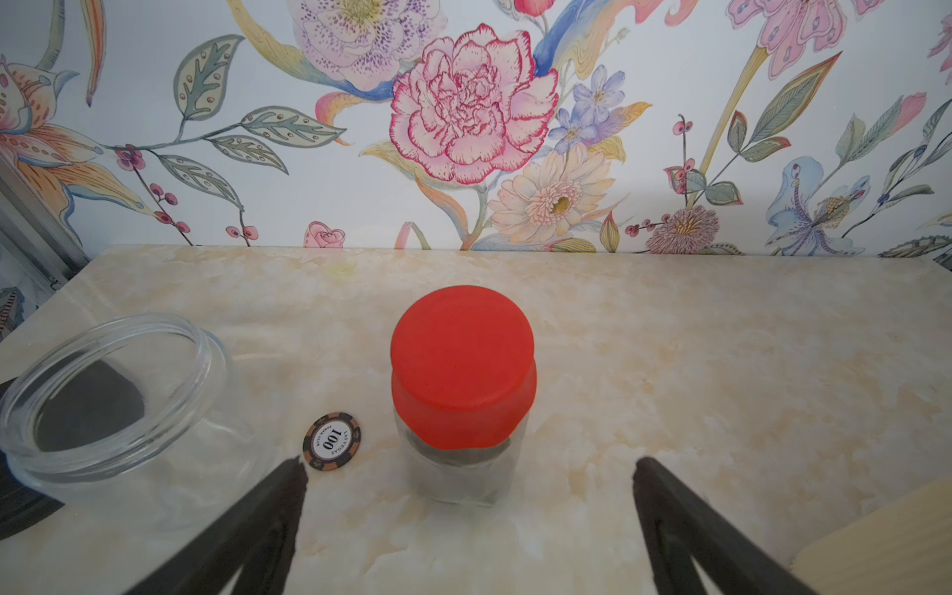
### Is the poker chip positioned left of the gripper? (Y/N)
Y

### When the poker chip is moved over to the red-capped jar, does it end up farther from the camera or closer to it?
closer

